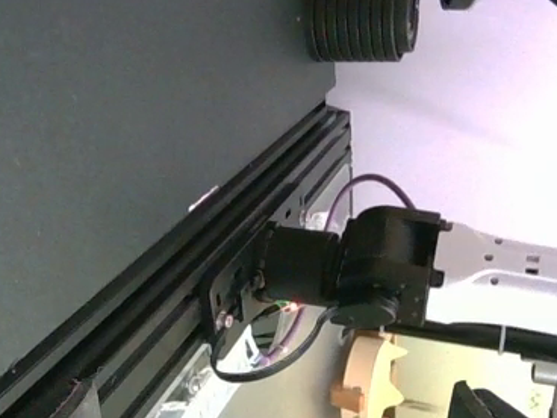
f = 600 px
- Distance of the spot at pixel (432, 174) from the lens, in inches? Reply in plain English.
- Relative to the camera, the spot at pixel (432, 174) sits at a depth of 30.0 inches.
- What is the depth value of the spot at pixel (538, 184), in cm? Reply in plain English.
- The camera sees the spot at pixel (538, 184) at a depth of 72.1 centimetres.
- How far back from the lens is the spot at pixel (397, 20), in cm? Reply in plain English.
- Looking through the camera, the spot at pixel (397, 20) is about 55.7 centimetres away.
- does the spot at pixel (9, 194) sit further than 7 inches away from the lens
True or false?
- True.
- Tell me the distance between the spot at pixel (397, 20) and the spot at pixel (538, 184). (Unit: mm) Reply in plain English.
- The straight-line distance between the spot at pixel (397, 20) and the spot at pixel (538, 184) is 298 millimetres.
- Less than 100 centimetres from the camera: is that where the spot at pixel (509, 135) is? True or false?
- True.
